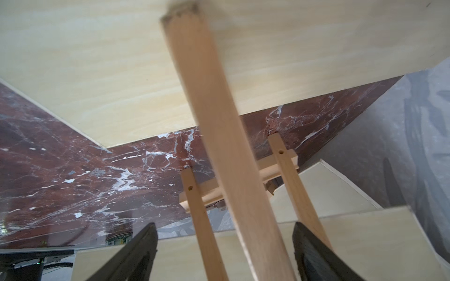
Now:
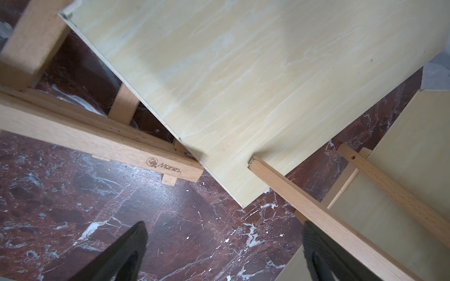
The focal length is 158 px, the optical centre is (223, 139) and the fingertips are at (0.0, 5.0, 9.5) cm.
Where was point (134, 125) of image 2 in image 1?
out of view
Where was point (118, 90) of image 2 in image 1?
out of view
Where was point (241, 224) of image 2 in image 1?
[104, 166]
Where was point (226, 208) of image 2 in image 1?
[61, 138]
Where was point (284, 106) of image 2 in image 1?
out of view
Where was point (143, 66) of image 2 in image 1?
out of view
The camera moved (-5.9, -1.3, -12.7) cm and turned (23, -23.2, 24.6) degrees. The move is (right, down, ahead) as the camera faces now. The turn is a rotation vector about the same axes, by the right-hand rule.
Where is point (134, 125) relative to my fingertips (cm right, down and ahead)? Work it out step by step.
Match in image 1: out of view, so can't triangulate
Depth ≈ 18.0 cm
Right of the camera = (x − centre x) × depth / focal length = (134 − 223) × 18.0 / 158 = -10.1 cm
Down from the camera = (y − centre y) × depth / focal length = (125 − 139) × 18.0 / 158 = -1.6 cm
Offset = (right, down, depth) − fingertips = (-10.1, -1.6, 18.0) − (0.0, 5.0, 9.5) = (-10.1, -6.6, 8.5) cm
Between the fingers? no
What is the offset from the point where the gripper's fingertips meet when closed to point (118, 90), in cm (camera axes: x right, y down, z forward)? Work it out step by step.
Match in image 1: out of view, so can't triangulate
Depth ≈ 16.3 cm
Right of the camera ≈ -10.9 cm
Down from the camera ≈ -4.7 cm
Offset = (right, down, depth) − fingertips = (-10.9, -4.7, 16.3) − (0.0, 5.0, 9.5) = (-10.9, -9.7, 6.8) cm
Between the fingers? no
